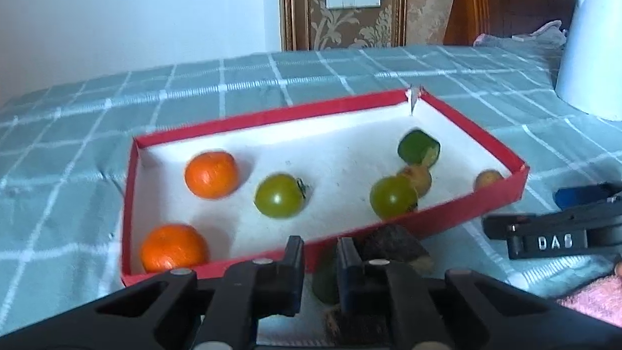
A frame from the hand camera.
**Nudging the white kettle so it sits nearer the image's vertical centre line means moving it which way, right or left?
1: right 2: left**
2: left

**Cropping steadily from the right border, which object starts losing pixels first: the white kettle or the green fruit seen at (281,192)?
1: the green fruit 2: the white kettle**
2: the white kettle

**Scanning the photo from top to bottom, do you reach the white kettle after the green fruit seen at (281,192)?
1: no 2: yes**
1: no

